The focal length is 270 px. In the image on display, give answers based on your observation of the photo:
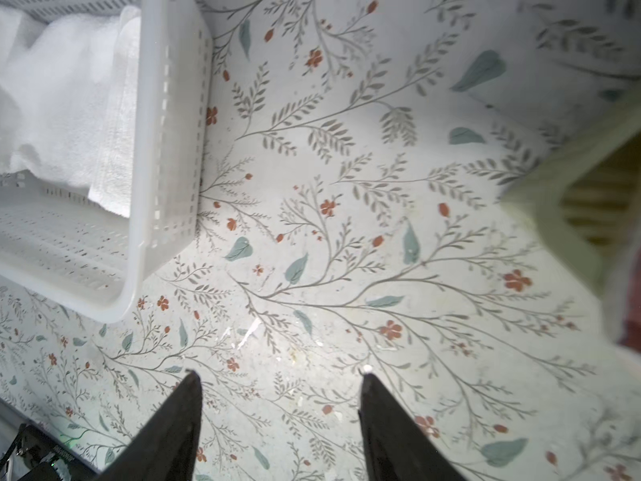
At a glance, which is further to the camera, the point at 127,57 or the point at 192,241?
the point at 192,241

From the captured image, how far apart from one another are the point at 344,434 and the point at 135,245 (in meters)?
0.23

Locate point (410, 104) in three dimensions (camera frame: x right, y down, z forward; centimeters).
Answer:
(6.4, -9.3, 20.7)

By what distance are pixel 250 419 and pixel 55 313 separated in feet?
1.08

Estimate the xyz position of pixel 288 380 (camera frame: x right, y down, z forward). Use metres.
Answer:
(-0.033, 0.126, 0.259)

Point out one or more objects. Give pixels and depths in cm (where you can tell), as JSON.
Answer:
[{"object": "green basket", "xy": [556, 178]}, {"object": "white basket", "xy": [168, 124], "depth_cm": 17.1}]

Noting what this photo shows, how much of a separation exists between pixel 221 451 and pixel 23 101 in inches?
17.67

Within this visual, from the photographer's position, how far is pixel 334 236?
0.760ft

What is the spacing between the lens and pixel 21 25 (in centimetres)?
25.5

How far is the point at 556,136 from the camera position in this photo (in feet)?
0.62

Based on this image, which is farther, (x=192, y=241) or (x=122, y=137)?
(x=192, y=241)

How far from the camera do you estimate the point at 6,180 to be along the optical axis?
1.015 feet

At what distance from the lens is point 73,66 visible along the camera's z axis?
0.800ft

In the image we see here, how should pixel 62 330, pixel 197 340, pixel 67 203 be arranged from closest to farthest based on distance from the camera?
pixel 197 340, pixel 67 203, pixel 62 330

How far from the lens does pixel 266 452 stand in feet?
0.90

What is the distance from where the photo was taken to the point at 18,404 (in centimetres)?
39.8

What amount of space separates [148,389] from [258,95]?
34.3cm

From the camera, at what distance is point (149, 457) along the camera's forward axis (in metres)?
0.06
